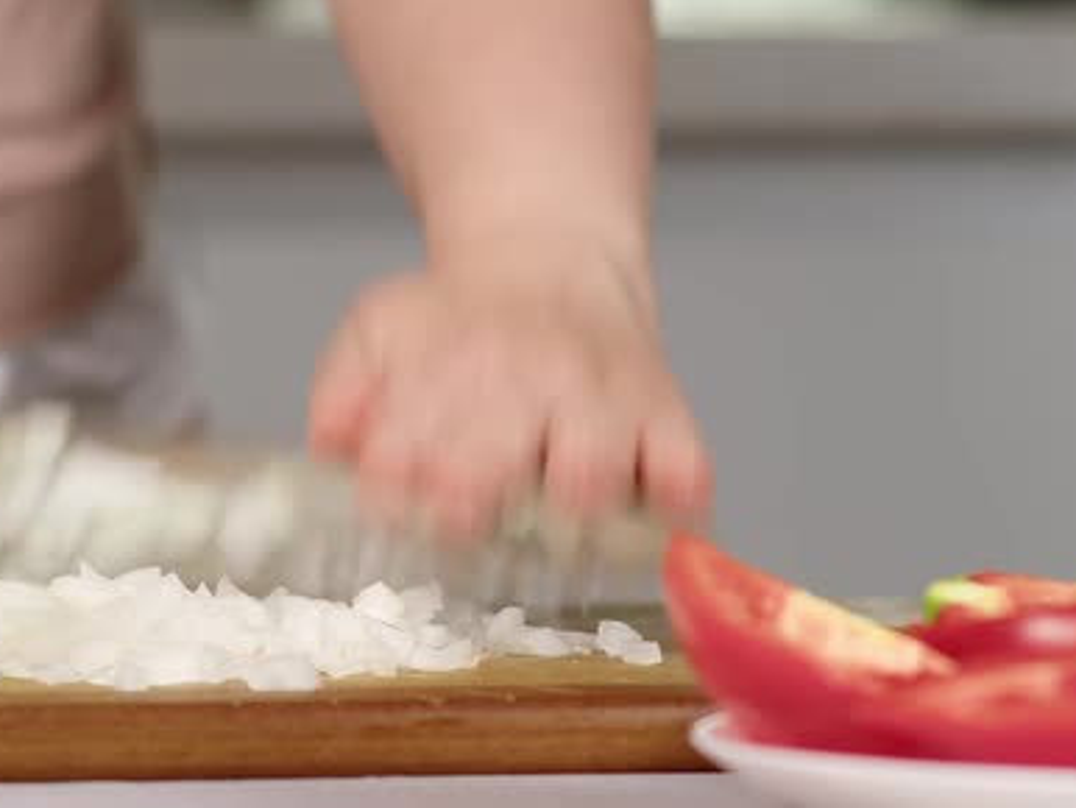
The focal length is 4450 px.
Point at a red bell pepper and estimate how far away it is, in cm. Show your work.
Pixel: (784, 650)
Opposite edges: (664, 586), (890, 745)
Span in the image = sqrt((890 - 664)**2 + (745 - 586)**2) = 276 px
True span ~ 5.4 cm
Depth = focal length * true span / span in the image = 4450 * 5.4 / 276 = 87.1 cm
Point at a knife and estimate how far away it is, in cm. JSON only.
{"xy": [227, 530], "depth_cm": 115.5}
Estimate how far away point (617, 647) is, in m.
1.12
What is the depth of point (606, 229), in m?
1.21
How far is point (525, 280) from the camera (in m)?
1.18
